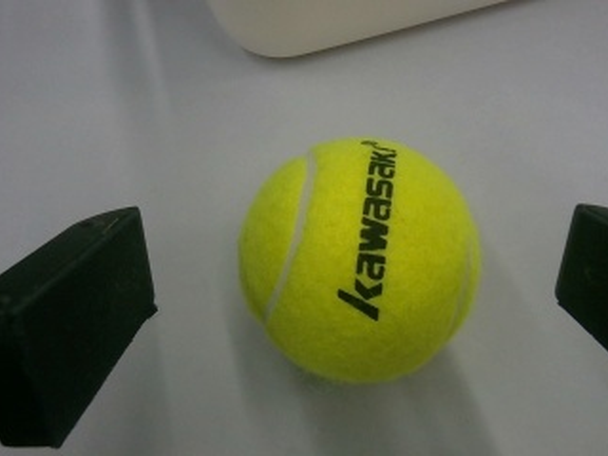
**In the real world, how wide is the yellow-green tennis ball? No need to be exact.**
6 cm

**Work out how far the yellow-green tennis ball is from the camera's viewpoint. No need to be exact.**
9 cm

